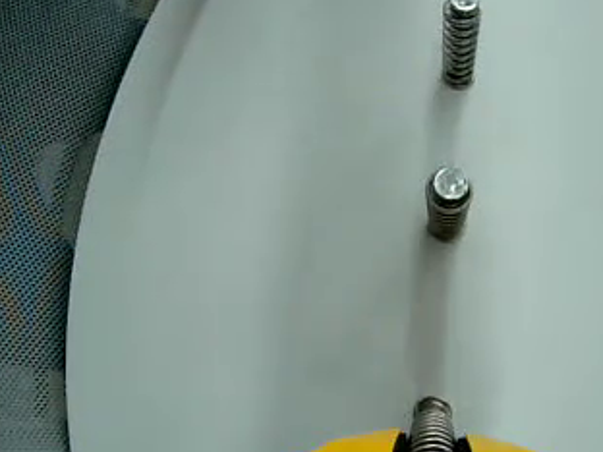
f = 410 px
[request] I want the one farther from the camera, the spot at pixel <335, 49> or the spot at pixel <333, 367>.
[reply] The spot at pixel <335, 49> is the more distant one.
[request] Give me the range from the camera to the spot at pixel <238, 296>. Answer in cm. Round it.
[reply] It's roughly 20 cm from the lens.
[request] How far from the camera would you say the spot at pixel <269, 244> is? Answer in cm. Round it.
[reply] Estimated at 20 cm.
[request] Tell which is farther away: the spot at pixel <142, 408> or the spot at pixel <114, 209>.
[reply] That would be the spot at pixel <114, 209>.
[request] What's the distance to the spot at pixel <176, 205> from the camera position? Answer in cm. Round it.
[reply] Approximately 22 cm.
